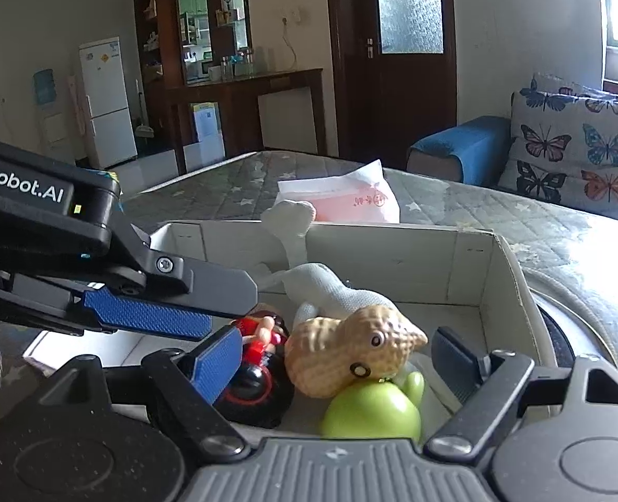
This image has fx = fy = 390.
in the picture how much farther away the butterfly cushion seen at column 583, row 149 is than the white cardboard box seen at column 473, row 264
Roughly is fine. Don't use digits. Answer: eighty-seven centimetres
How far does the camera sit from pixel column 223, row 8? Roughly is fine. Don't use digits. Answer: two hundred eighty-seven centimetres
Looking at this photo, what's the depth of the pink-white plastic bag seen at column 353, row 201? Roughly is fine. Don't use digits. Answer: thirty-seven centimetres
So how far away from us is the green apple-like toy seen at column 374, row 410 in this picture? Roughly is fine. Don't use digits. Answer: seventeen centimetres
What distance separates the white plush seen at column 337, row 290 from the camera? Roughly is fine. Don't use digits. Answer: twenty-five centimetres
